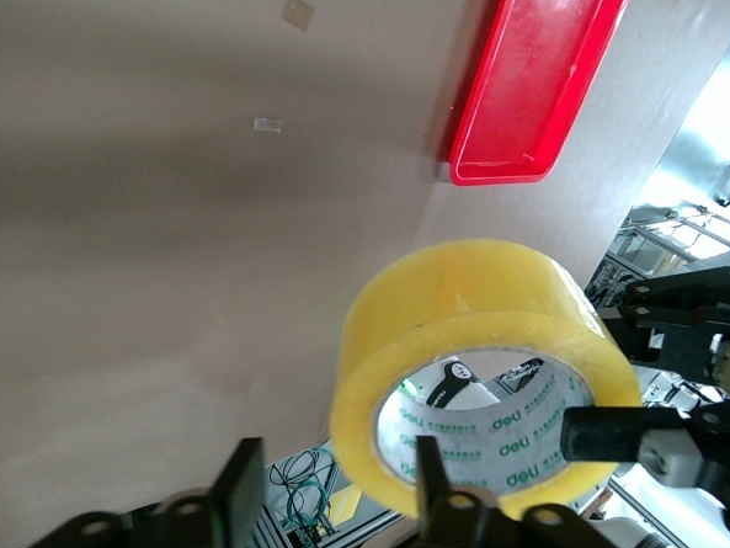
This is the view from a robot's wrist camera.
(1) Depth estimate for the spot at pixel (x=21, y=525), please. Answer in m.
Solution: 0.62
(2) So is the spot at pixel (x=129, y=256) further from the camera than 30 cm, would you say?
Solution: yes
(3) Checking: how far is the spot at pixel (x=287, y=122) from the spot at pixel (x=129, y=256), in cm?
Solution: 22
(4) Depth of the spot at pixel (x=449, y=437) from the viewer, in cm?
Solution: 32
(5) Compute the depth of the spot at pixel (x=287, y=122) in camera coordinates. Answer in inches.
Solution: 21
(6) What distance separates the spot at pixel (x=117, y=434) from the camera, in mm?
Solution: 629
